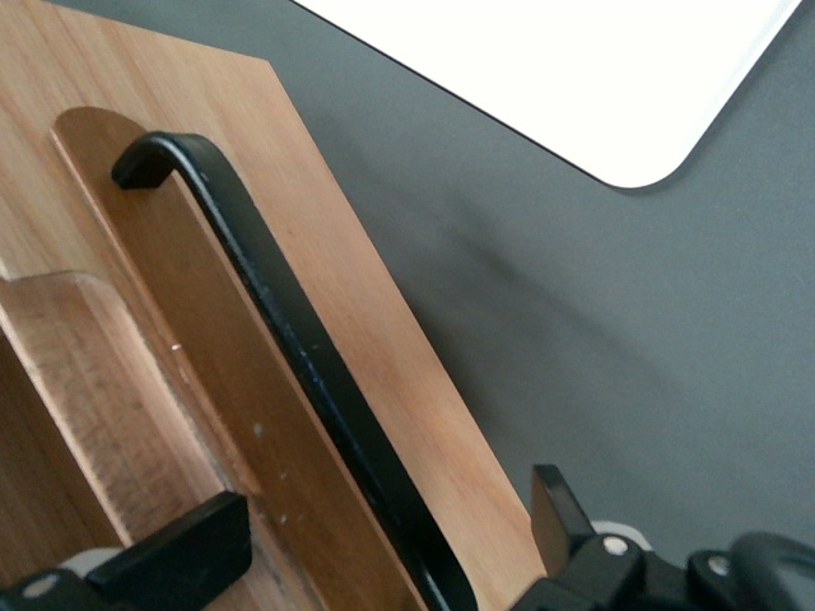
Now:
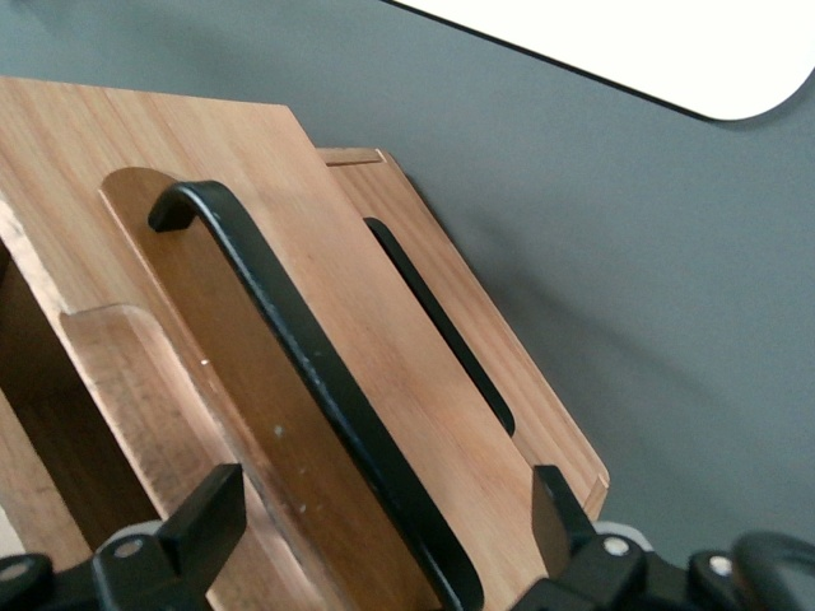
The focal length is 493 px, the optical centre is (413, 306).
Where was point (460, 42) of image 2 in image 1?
[390, 72]
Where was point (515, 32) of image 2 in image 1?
[441, 73]
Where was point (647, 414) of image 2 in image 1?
[534, 437]
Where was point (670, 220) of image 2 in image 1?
[565, 268]
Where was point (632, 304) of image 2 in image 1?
[528, 339]
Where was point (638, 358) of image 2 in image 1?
[530, 387]
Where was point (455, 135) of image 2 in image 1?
[380, 161]
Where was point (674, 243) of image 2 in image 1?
[567, 288]
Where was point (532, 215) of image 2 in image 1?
[446, 247]
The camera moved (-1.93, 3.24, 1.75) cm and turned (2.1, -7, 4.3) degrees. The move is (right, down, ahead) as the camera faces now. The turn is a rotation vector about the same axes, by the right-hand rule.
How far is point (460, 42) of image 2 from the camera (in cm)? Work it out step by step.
Same point in image 1: (390, 72)
Lens distortion: small
With the camera's turn undone = (390, 72) rotated by (-2.1, 7, -4.3) degrees = (434, 94)
Shift in y = 94 - 42 = 52 px
Pixels from centre = 94 - 306 = -212 px
Depth = (focal length * move down - pixels from centre * move ahead) / shift = (493 * 3.24 - (-212) * 1.75) / 52 = (1597.32 - (-371)) / 52 = 1968.32 / 52 = 37.9 cm
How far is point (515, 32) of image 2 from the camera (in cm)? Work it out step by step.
Same point in image 1: (441, 73)
Lens distortion: small
With the camera's turn undone = (441, 73) rotated by (-2.1, 7, -4.3) degrees = (484, 88)
Shift in y = 88 - 32 = 56 px
Pixels from centre = 88 - 306 = -218 px
Depth = (focal length * move down - pixels from centre * move ahead) / shift = (493 * 3.24 - (-218) * 1.75) / 56 = (1597.32 - (-381.5)) / 56 = 1978.82 / 56 = 35.3 cm
